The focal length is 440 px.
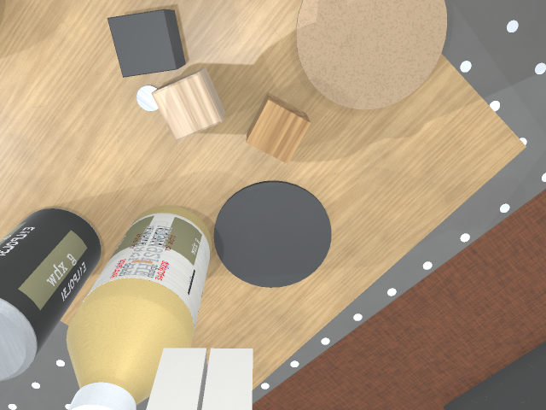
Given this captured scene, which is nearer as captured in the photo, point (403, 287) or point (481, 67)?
point (481, 67)

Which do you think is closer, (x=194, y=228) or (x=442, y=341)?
(x=194, y=228)

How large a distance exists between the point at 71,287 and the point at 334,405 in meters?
1.248

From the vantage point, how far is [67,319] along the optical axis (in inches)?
15.48

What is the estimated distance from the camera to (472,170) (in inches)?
13.68

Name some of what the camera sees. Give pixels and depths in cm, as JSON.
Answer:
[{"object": "coin", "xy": [147, 98], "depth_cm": 31.7}, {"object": "can", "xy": [41, 281], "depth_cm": 27.5}, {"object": "bottle", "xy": [139, 308], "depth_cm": 23.5}, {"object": "block", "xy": [277, 128], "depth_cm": 29.7}, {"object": "coaster", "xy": [272, 234], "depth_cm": 36.0}]

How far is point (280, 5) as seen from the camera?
297 millimetres

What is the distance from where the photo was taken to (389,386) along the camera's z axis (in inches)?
52.77

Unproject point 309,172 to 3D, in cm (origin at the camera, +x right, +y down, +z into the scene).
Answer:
(2.9, -2.6, 34.4)

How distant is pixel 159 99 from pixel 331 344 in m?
0.269

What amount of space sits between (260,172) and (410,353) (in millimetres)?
1133

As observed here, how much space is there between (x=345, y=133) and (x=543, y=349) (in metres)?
1.278

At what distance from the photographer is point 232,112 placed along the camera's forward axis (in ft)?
1.065

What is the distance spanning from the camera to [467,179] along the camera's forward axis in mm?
350

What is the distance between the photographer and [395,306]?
122.4cm

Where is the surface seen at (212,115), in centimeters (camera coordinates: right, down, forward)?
(-4.0, -5.9, 29.0)

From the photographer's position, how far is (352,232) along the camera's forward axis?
36.6cm

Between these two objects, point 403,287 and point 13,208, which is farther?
point 403,287
